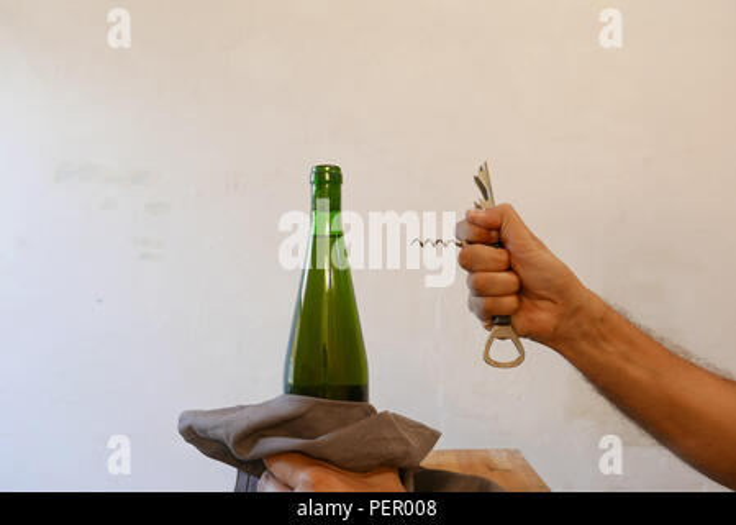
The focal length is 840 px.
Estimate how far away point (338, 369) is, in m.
0.77
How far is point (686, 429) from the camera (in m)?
0.98
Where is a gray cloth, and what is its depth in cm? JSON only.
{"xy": [320, 438], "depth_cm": 65.7}
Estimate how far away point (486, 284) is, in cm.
86.1
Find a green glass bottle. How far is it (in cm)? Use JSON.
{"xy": [327, 307], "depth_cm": 78.2}
